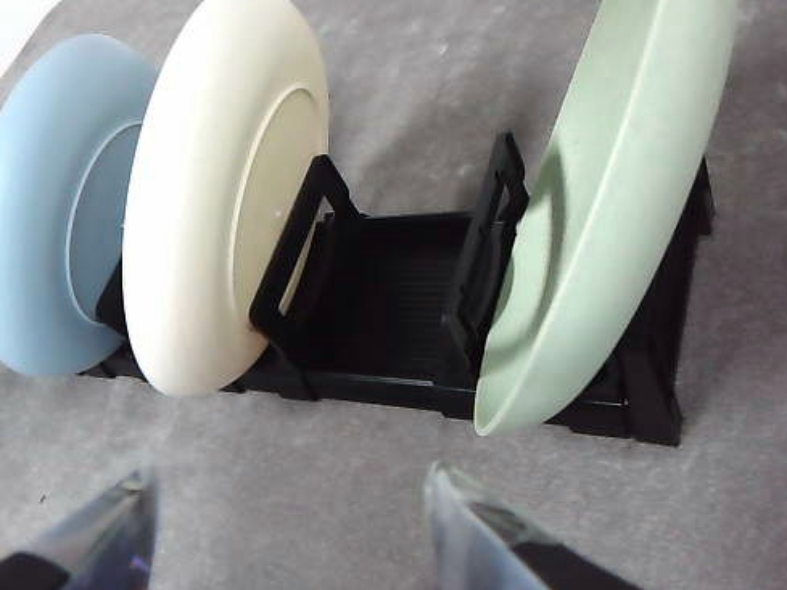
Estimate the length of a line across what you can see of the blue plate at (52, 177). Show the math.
Real size ≈ 18.5 cm
Edge pixels: (32, 374), (75, 38)
Size in the image = sqrt((75 - 32)^2 + (374 - 38)^2) = 339 px
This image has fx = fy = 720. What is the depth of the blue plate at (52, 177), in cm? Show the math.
Distance = focal length * real size / size in the image = 720 * 18.5 / 339 = 39.3 cm
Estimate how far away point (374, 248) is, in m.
0.42
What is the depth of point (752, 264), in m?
0.31
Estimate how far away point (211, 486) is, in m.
0.41
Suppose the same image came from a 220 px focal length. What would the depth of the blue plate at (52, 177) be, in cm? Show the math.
Distance = focal length * real size / size in the image = 220 * 18.5 / 339 = 12.0 cm
